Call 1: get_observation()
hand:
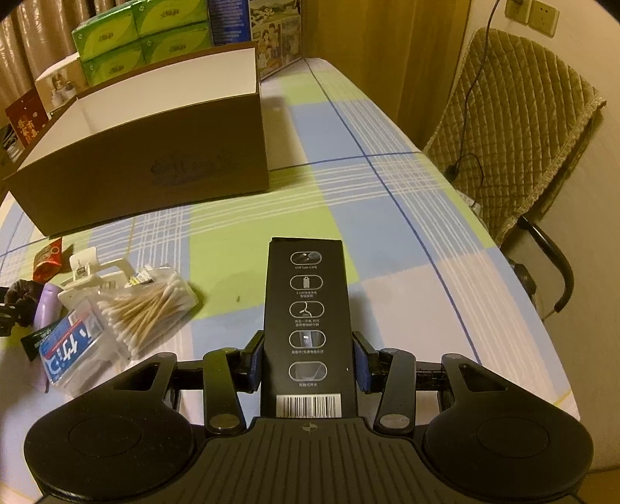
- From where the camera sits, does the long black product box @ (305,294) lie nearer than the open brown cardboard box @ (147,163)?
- Yes.
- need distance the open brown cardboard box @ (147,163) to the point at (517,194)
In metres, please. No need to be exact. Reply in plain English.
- The distance is about 0.75 m.
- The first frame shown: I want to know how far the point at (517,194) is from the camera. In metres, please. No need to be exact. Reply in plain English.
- Approximately 0.56 m.
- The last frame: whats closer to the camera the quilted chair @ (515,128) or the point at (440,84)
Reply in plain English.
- The quilted chair @ (515,128) is in front.
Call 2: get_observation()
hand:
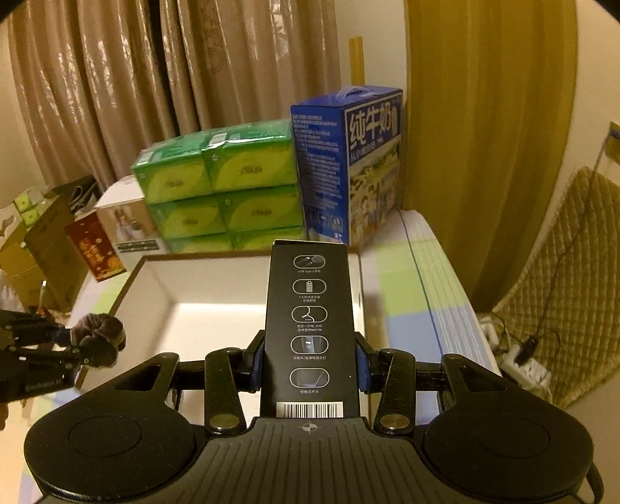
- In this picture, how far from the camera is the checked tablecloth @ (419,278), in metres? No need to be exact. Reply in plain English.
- Around 0.48 m.
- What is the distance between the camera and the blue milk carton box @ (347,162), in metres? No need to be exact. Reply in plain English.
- About 0.39 m.
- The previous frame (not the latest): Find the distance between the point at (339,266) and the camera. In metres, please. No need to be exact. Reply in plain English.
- 0.14 m or so.
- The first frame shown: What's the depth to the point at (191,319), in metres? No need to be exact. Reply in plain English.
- Maybe 0.23 m.
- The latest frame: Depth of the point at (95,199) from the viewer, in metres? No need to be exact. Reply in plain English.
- Looks like 1.21 m.
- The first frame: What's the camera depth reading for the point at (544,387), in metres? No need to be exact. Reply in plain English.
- About 0.18 m.
